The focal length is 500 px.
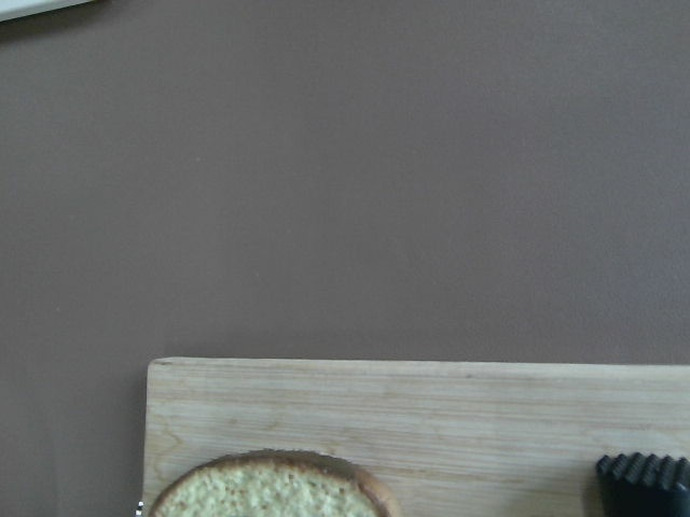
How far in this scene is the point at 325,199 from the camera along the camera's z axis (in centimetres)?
23.7

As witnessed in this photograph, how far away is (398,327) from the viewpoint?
217 millimetres

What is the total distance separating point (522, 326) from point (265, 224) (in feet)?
0.416

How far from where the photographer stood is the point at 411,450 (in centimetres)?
20.1

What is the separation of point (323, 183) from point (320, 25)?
82mm

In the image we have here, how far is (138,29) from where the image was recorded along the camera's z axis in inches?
11.32

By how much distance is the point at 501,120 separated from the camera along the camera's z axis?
21.5 centimetres

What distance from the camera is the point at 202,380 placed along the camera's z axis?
23.7 cm

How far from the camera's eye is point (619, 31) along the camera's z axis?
0.205m

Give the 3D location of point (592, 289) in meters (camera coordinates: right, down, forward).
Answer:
(0.096, 0.013, 0.195)

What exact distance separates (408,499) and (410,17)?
0.699 ft

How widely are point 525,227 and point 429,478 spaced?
10.9cm

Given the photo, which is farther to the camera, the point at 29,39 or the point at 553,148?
the point at 29,39

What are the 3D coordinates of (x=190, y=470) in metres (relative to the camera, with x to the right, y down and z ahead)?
(-0.073, 0.100, 0.233)

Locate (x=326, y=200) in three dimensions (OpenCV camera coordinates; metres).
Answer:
(-0.010, -0.027, 0.236)

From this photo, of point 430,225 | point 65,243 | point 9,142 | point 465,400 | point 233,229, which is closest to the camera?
point 465,400

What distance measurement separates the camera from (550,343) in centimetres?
19.7

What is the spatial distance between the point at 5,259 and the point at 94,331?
0.083m

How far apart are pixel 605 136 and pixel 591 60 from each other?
0.110 feet

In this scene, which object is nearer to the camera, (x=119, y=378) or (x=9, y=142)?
(x=119, y=378)

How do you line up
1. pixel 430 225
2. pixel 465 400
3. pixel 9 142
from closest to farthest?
pixel 465 400 → pixel 430 225 → pixel 9 142

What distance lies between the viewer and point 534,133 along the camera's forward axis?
210 mm

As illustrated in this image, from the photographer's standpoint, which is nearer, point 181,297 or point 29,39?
point 181,297
